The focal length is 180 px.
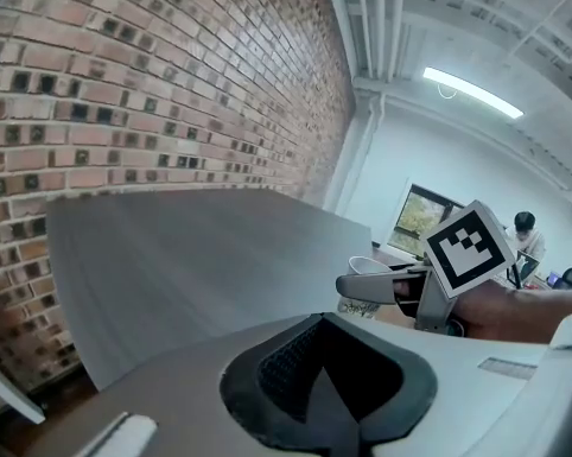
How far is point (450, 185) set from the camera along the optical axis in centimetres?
217.8

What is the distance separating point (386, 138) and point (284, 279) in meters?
3.043

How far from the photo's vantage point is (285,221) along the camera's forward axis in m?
0.718

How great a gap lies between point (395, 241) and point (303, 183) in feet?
6.988

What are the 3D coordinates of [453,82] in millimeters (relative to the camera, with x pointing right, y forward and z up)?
(1600, 953, 1456)

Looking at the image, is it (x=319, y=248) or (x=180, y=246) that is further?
(x=319, y=248)

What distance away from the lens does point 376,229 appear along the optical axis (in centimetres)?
281.4

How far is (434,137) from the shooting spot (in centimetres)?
208.8

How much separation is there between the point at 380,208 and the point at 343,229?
7.527ft

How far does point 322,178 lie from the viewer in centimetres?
250.5

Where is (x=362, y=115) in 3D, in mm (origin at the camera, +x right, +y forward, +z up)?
(1236, 2486, 1908)

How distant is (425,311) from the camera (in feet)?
0.414

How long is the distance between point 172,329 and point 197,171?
2.363ft

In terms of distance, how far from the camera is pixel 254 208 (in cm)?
77.3

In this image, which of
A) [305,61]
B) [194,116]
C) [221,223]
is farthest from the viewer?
[305,61]

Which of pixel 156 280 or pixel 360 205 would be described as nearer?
pixel 156 280

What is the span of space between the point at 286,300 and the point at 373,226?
2922 mm

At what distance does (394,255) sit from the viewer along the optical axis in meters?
2.805

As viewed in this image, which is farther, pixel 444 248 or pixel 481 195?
pixel 481 195

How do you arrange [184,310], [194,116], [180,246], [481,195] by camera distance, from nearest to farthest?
[184,310] < [180,246] < [194,116] < [481,195]

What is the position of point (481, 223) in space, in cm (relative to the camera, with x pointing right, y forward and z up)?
(15.7, 9.4, 0.1)

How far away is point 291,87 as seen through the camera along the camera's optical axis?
39.73 inches

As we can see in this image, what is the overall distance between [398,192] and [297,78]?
240.6cm
